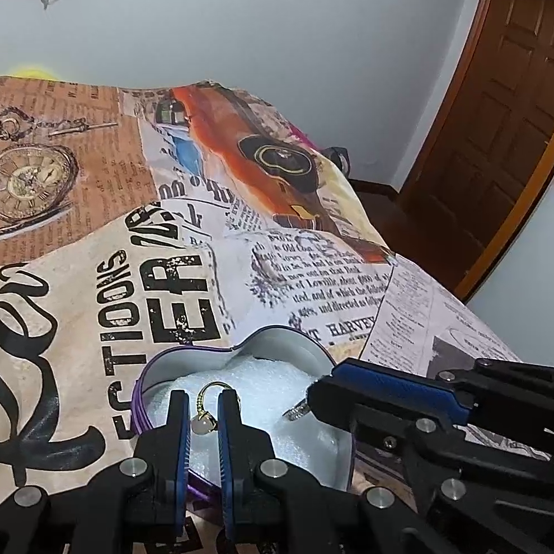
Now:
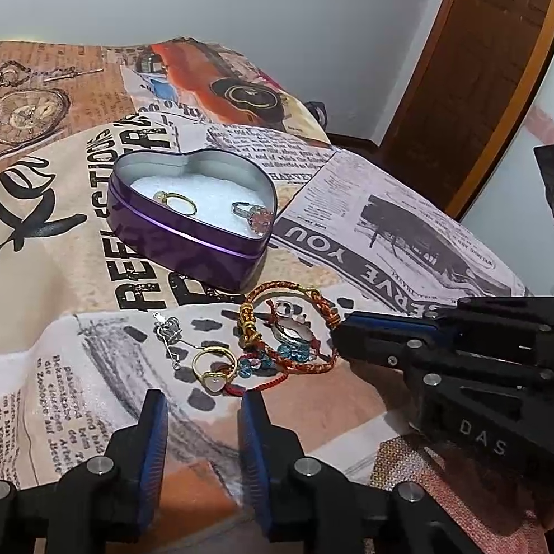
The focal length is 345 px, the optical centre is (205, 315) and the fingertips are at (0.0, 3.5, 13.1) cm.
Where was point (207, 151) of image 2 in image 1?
[260, 335]
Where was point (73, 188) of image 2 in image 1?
[81, 375]
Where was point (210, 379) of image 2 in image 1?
out of view
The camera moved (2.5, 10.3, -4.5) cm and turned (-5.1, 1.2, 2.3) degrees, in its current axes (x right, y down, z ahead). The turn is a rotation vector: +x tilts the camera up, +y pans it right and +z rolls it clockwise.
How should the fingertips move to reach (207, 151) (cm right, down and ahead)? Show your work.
Same point in image 1: (260, 335)
Lens distortion: too large to triangulate
Depth by eye ~ 21.4 cm
Right of the camera ~ 0.1 cm
Down from the camera ~ -11.0 cm
From the fingertips = (right, down, depth) - fingertips = (0.1, -11.0, 21.4) - (0.0, 3.5, 13.1) = (0.1, -14.5, 8.3) cm
If I closed now, would that point be between the fingertips? no
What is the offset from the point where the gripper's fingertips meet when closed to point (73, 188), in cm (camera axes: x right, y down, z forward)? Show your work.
Same point in image 1: (81, 375)
Lens distortion: too large to triangulate
Depth by eye ~ 20.8 cm
Right of the camera ~ -8.9 cm
Down from the camera ~ -8.5 cm
From the fingertips = (right, down, depth) - fingertips = (-8.9, -8.5, 20.8) - (0.0, 3.5, 13.1) = (-8.9, -12.0, 7.7) cm
If I closed now, would that point be between the fingertips? no
